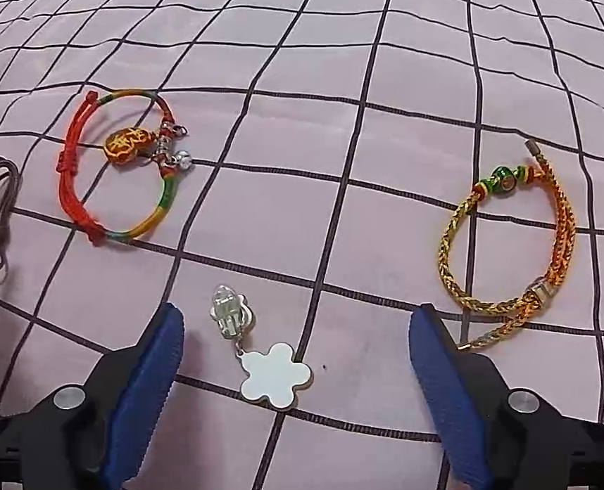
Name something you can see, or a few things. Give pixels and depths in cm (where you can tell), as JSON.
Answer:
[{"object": "gold braided bracelet", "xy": [503, 254]}, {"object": "flower-shaped clip", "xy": [274, 375], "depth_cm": 11.4}]

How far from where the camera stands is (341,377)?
113 mm

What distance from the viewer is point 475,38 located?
18.8 cm

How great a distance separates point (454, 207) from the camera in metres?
0.138

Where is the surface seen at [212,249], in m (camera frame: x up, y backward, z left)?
(-0.002, -0.137, 0.028)

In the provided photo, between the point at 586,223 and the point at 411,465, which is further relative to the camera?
the point at 586,223

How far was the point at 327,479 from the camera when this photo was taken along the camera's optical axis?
0.098 meters

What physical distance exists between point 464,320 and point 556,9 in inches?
8.63

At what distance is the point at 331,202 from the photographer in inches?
5.57

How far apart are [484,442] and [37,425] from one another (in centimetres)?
8.2

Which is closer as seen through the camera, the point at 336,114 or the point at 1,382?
the point at 1,382

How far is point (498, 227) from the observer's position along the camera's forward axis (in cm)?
13.3

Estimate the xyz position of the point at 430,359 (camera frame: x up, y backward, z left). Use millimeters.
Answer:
(-28, -101, -31)

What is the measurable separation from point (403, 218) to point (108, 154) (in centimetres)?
11.2

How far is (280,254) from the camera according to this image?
0.134 m

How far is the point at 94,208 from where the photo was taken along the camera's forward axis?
14.9cm

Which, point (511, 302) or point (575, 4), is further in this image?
point (575, 4)

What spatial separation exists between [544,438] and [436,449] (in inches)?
1.58
